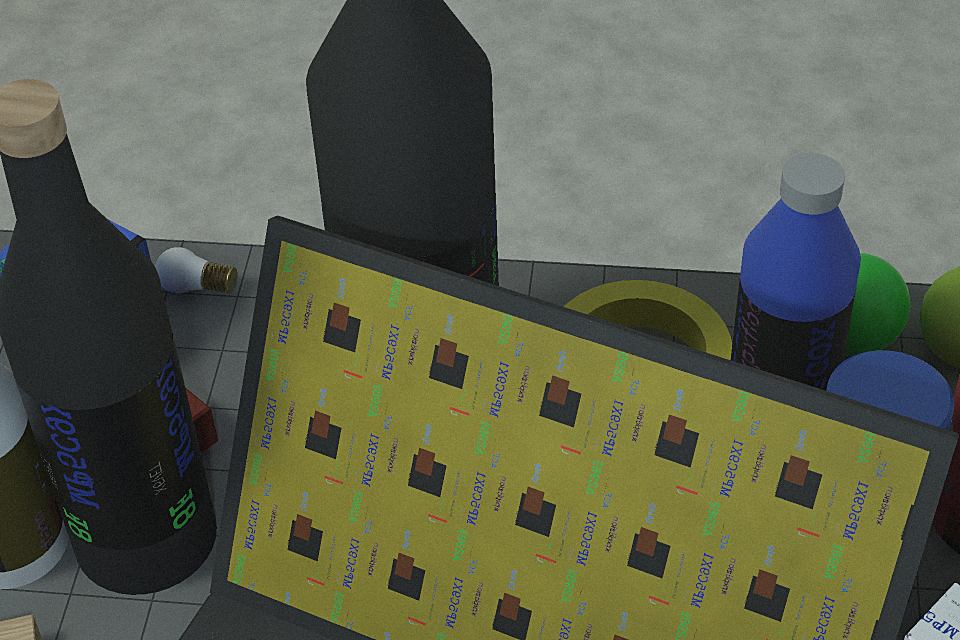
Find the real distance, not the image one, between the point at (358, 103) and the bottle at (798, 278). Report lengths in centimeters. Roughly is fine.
About 24 cm, straight-line.

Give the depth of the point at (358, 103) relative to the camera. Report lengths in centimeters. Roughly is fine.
Approximately 80 cm.

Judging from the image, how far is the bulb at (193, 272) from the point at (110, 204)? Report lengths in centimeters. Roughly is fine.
141 cm or so.

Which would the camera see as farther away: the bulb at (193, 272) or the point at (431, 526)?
The bulb at (193, 272) lies farther out.

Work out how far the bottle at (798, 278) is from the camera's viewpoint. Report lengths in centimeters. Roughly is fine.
Approximately 87 cm.

